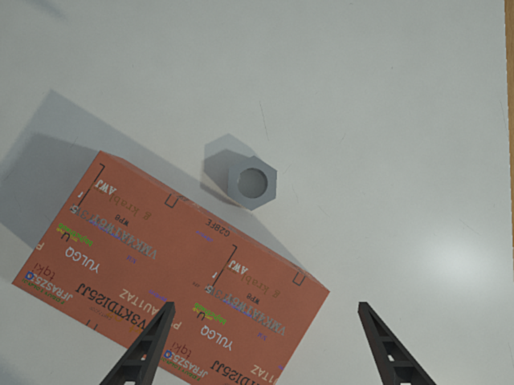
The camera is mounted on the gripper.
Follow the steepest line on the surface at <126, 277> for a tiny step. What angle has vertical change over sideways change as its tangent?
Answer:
0 degrees
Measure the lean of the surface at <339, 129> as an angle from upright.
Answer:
90 degrees
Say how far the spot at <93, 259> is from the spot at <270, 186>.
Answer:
0.135 meters
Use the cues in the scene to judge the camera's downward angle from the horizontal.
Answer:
84 degrees
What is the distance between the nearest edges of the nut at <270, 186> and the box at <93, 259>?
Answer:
0.019 meters
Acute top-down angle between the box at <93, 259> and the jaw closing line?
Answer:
33 degrees
